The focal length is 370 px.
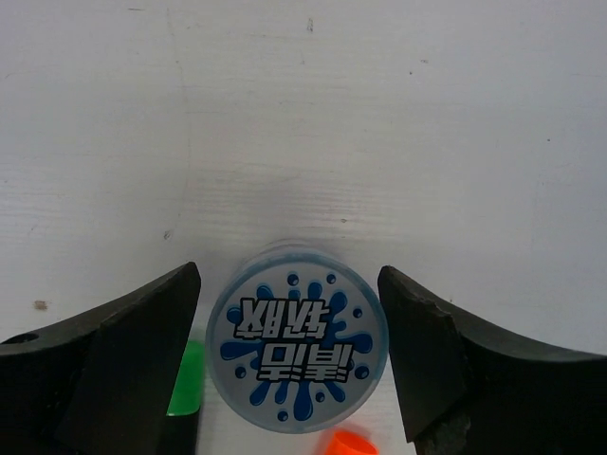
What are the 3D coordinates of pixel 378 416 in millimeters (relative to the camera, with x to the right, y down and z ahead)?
(41, 101, 203)

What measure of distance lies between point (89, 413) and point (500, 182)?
210 mm

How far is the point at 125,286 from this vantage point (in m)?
0.190

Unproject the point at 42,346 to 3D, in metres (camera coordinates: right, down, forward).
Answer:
(-0.048, 0.021, 0.068)

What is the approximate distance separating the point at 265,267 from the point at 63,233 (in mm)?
126

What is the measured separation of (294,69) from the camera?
0.632ft

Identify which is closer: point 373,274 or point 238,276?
point 238,276

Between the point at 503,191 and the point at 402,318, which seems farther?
the point at 503,191

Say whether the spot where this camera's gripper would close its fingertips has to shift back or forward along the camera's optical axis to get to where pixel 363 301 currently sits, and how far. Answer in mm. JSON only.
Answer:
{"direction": "back", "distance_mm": 23}

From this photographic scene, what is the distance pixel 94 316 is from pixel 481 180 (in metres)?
0.193

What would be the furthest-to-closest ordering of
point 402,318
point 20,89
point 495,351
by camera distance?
point 20,89, point 402,318, point 495,351

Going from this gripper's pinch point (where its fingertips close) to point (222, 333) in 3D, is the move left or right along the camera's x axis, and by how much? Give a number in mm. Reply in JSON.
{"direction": "left", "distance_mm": 21}

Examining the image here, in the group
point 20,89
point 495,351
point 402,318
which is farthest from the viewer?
point 20,89

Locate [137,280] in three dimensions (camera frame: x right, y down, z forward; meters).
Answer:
(-0.085, 0.024, 0.190)

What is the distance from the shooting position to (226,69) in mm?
190

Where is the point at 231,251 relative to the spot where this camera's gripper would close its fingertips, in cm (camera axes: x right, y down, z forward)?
(-3.1, -0.7, 4.4)

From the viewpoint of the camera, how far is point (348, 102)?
19.5cm

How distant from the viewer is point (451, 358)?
79 mm

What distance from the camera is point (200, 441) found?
196 millimetres

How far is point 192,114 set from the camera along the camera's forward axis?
18.9 cm

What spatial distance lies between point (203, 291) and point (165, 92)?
0.104 metres

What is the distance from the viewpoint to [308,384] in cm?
12.8

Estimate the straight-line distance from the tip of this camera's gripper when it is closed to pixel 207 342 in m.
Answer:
0.041

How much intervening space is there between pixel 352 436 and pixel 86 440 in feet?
0.507

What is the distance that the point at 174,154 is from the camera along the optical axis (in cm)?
18.9

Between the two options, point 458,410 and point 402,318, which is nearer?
point 458,410

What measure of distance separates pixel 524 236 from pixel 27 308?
26.7cm
